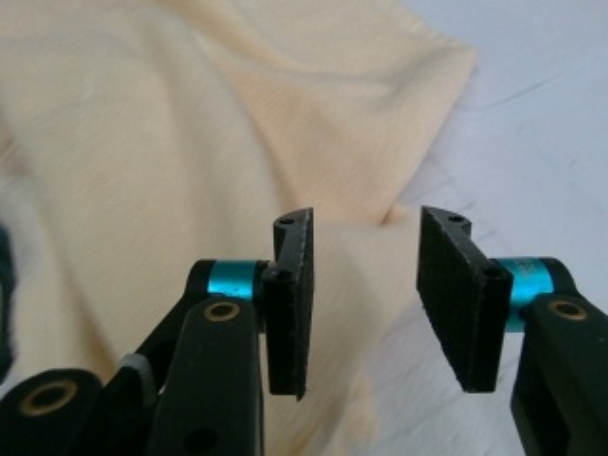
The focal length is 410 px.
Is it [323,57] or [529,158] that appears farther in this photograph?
[323,57]

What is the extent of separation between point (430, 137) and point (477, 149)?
30 millimetres

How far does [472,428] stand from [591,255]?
4.40 inches

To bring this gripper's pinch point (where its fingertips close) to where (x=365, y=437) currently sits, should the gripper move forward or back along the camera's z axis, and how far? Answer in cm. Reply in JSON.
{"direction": "forward", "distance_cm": 6.6}

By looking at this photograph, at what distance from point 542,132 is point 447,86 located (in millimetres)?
66

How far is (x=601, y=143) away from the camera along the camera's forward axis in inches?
9.51

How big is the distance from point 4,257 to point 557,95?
1.381 ft

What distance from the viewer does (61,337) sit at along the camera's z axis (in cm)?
20.5

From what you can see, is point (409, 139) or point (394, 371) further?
point (409, 139)

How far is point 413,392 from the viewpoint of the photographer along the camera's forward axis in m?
0.18

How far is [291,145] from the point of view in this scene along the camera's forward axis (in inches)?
10.05

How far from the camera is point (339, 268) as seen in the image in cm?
21.7

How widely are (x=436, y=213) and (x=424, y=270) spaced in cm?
1.7

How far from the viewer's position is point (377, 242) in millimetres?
223

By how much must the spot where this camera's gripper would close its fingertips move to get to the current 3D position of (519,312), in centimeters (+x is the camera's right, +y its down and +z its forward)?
(2.5, 0.9, -3.8)

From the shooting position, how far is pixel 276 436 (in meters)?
0.18

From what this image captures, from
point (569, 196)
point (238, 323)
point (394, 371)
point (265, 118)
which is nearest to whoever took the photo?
point (238, 323)

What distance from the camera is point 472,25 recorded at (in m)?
0.30

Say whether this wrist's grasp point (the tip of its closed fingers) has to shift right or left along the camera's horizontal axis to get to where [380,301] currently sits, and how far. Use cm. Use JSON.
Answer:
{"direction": "right", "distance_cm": 2.5}

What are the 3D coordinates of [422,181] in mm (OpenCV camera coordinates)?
(70, -27, 240)

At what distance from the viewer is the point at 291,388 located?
0.08m

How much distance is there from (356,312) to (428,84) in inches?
6.20

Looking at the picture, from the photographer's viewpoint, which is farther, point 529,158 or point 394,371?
point 529,158

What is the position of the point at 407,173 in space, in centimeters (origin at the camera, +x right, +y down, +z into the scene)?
(6.1, -3.2, 23.9)

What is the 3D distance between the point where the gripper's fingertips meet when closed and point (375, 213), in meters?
0.12

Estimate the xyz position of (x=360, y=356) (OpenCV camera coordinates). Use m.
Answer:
(0.027, 0.061, 0.195)

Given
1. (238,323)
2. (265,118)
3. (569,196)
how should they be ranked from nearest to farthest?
(238,323), (569,196), (265,118)
